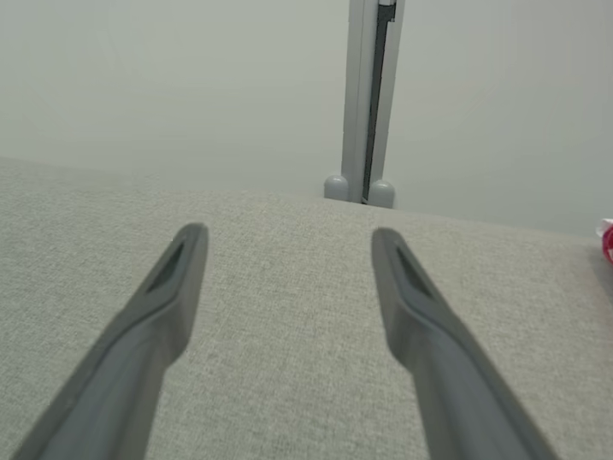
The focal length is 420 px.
The surface at (230, 441) lies at roughly eighteen centimetres from the camera.
From the lens, the surface at (321, 65) is about fifty-six centimetres away.
The camera depth at the surface at (376, 400) is nineteen centimetres.
Measured from the camera, the surface at (287, 232) is thirty-one centimetres away.
Out of the surface at (118, 409) and the surface at (432, 103), closest to the camera is the surface at (118, 409).
